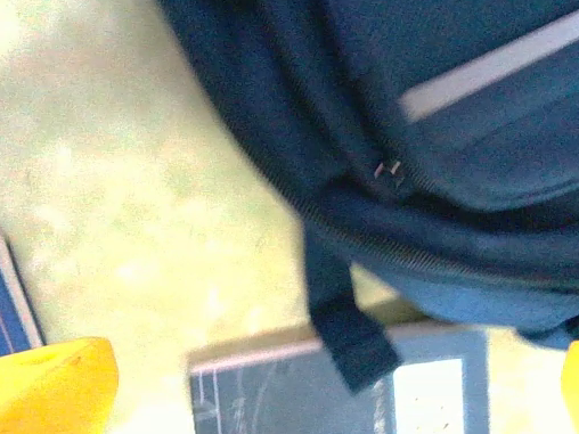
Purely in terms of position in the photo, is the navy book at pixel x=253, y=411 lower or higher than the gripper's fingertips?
lower
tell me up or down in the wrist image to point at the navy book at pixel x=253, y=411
down
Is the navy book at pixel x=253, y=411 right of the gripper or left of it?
left
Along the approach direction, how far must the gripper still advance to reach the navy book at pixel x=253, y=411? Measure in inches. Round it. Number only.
2
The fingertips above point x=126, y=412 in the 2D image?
yes
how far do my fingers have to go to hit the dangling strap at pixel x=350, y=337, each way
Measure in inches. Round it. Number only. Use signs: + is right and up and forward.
[0, -3, 3]
